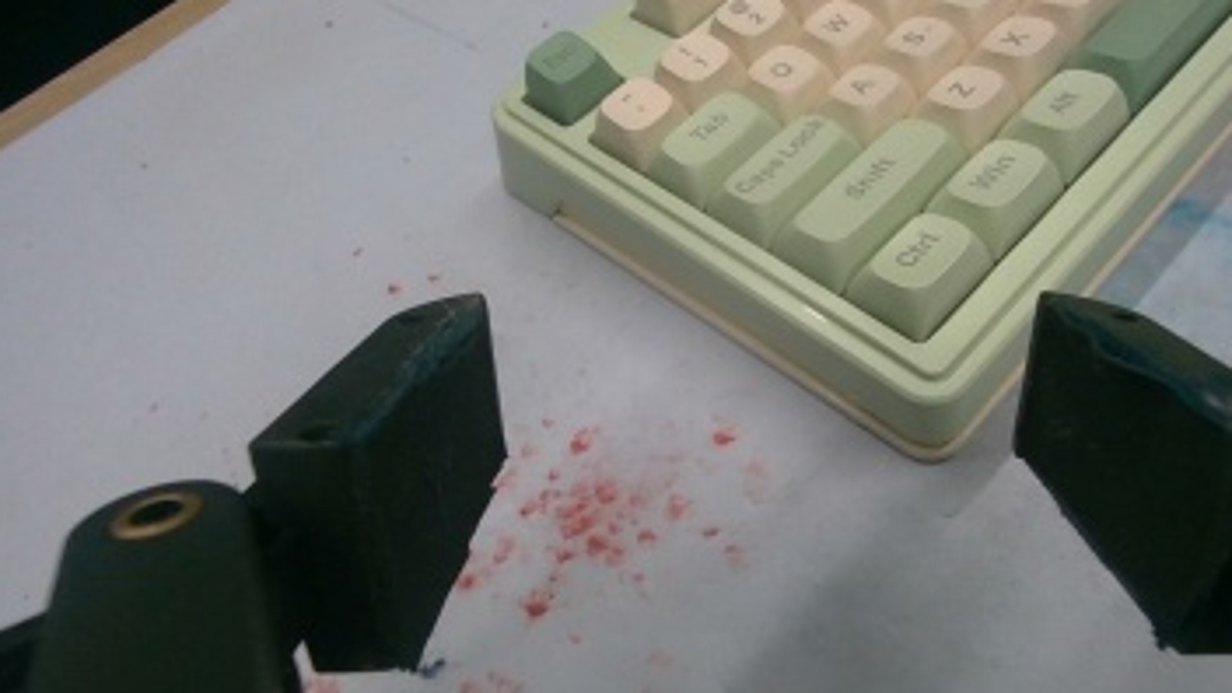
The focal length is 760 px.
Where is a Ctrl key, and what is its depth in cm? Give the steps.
Pixel: (929, 264)
Edges: (880, 316), (967, 229)
Size in the image = sqrt((967 - 880)^2 + (316 - 229)^2) = 123 px
Physical size ≈ 2.2 cm
Depth = focal length * physical size / size in the image = 760 * 2.2 / 123 = 13.6 cm
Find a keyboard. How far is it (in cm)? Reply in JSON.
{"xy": [866, 155], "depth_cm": 15.3}
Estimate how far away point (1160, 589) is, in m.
0.083
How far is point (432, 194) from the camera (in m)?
0.229
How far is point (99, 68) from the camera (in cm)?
37.3
